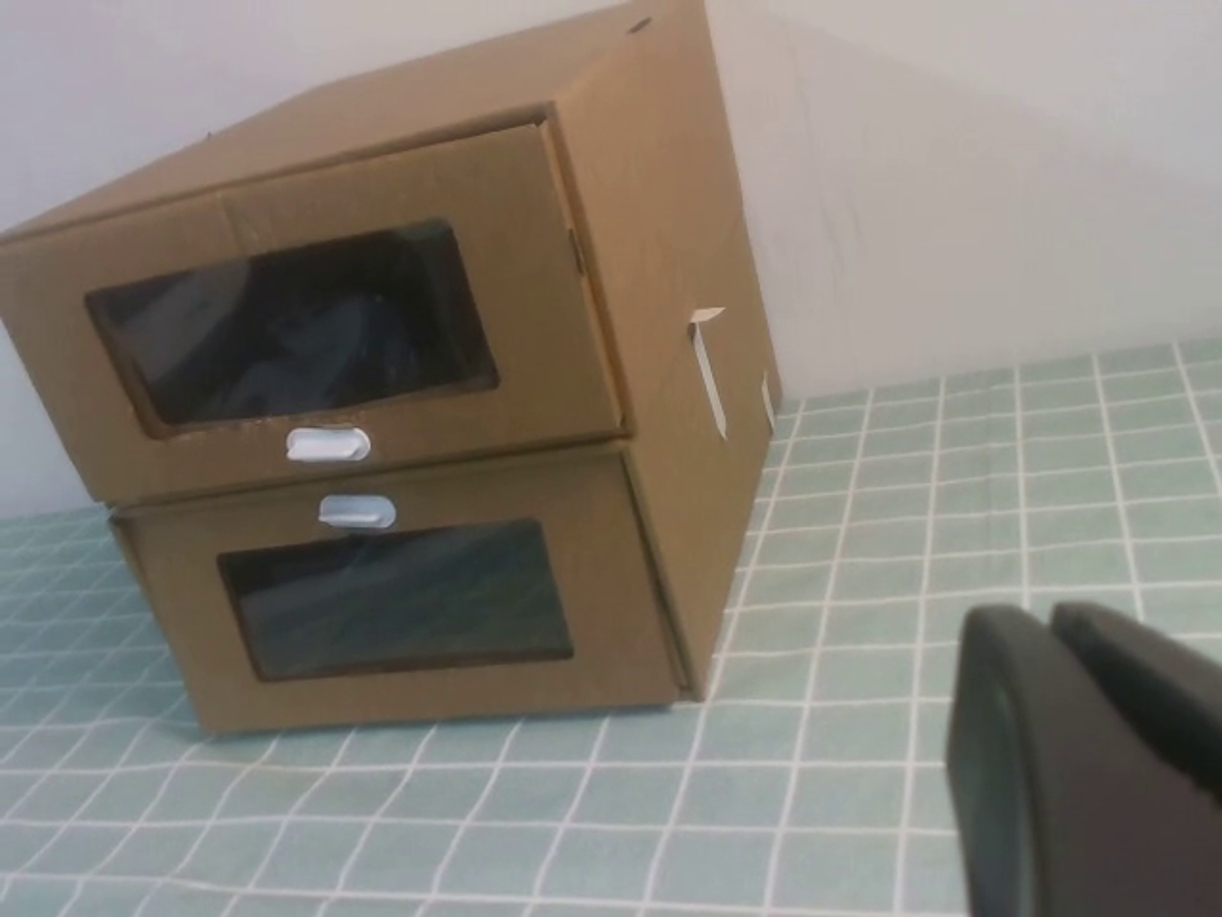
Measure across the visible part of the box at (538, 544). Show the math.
True size ~ 37.6 cm
Edges: (193, 700), (767, 441)
Size in pixels = sqrt((767 - 193)**2 + (700 - 441)**2) = 630 px
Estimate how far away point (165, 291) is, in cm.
50.7
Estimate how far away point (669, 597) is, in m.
0.520
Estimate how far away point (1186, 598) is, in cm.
51.6
